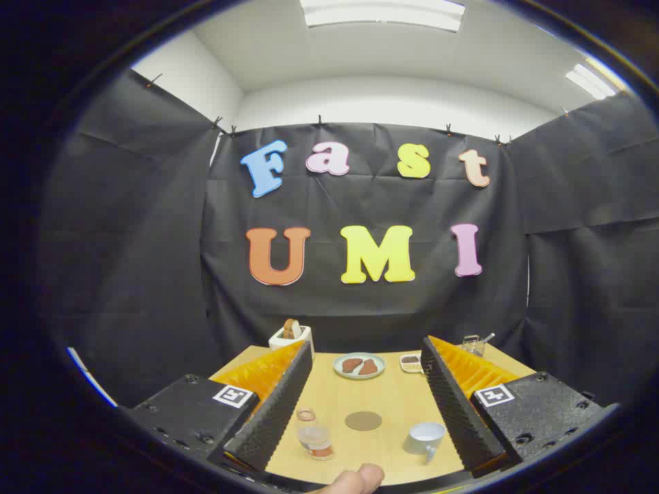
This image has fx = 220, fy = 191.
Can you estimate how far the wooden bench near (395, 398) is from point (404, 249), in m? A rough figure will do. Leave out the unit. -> 0.75
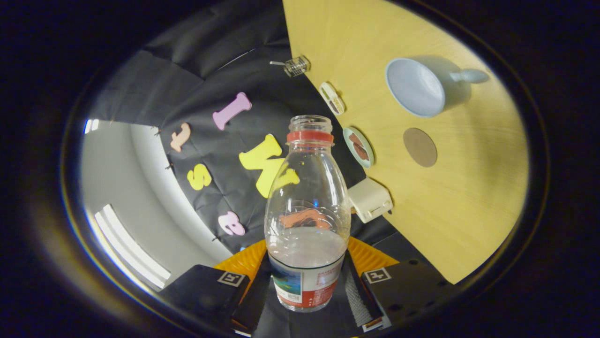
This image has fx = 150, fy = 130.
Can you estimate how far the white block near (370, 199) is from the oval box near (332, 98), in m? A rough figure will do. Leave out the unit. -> 0.46
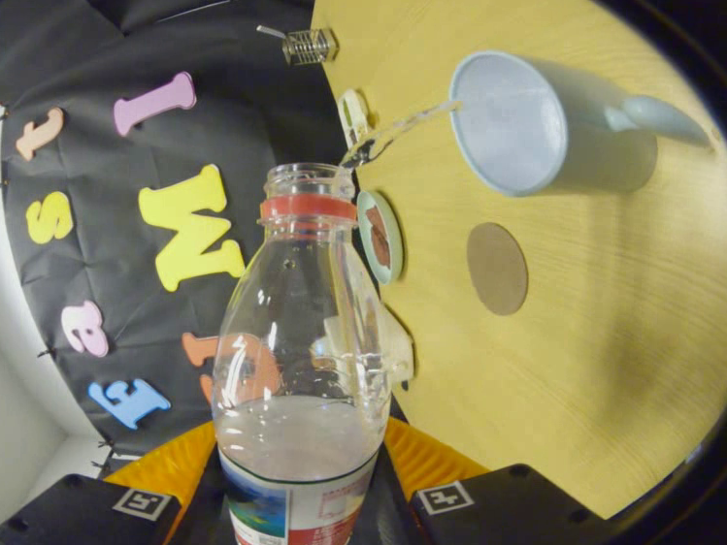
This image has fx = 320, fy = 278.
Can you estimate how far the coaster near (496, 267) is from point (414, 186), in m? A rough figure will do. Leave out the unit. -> 0.21
